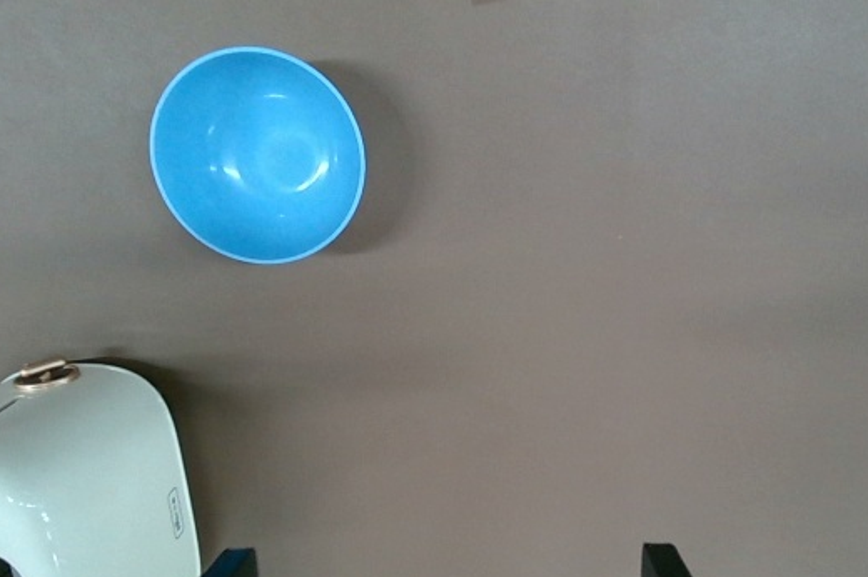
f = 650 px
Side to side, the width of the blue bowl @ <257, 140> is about 13.3 cm.
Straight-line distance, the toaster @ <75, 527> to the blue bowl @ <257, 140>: 27.1 cm.
